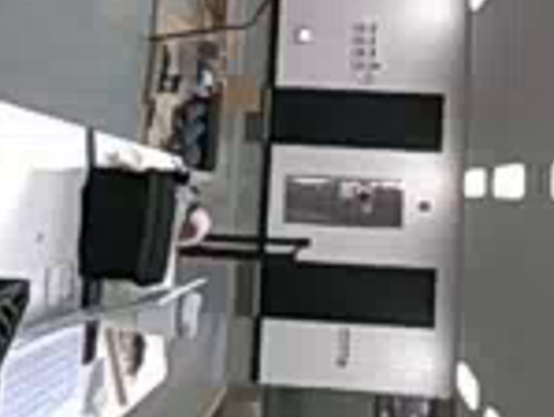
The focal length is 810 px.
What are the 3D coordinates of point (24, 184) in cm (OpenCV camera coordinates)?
(-37.7, -3.8, 121.6)

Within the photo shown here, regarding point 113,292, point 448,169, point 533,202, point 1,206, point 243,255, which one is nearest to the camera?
point 1,206

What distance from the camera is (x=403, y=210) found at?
9.310 metres

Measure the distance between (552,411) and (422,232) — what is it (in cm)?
371.1

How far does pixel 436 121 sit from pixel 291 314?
280.6 cm

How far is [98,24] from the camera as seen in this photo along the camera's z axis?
12.074 feet

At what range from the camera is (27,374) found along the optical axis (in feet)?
4.042

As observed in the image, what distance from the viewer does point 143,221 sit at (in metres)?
1.443

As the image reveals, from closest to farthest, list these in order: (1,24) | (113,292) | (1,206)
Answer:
(1,206)
(113,292)
(1,24)

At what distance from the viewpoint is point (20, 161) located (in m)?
1.201

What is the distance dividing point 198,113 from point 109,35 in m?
1.825

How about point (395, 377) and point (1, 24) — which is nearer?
point (1, 24)

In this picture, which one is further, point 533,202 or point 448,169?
point 448,169

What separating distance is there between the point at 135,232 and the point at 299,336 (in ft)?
27.231

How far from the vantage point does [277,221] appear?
942.3 cm

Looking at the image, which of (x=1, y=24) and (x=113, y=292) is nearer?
(x=113, y=292)

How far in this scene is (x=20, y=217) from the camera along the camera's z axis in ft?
3.981

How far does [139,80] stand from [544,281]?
3545 millimetres

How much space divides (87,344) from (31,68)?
1.744m

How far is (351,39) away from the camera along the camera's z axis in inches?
359.26

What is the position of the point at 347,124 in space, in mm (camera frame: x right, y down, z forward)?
(816, -977, 9234)

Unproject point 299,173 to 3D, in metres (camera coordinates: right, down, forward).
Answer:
(0.261, -0.424, 9.316)

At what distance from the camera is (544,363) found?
610.0cm
